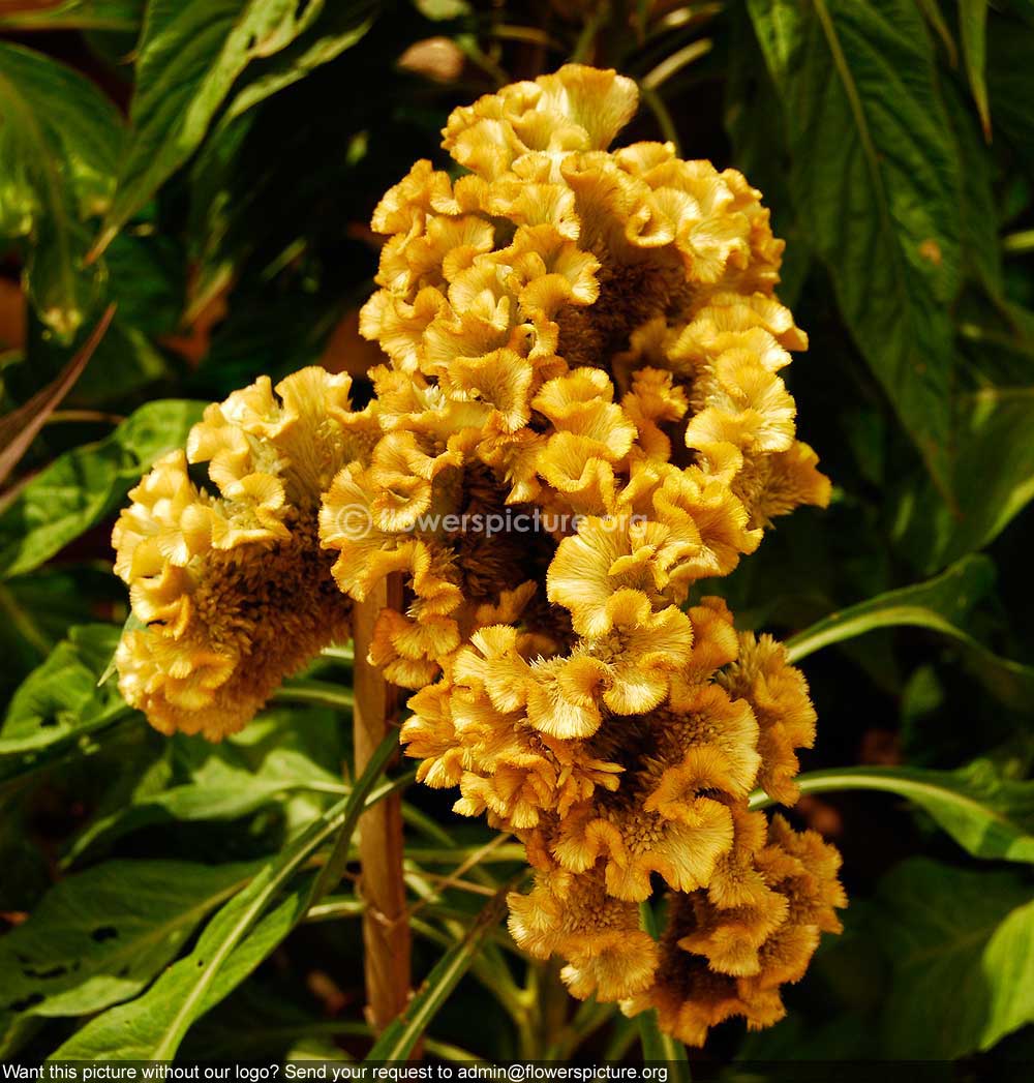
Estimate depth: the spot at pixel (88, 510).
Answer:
It's about 418 millimetres away.
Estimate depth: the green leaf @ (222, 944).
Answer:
It's about 356 millimetres away.
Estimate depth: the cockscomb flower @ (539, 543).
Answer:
It's about 312 millimetres away.
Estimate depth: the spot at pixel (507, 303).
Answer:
It's about 298 millimetres away.
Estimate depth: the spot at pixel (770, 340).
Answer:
It's about 306 millimetres away.
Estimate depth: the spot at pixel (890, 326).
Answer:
It's about 397 millimetres away.
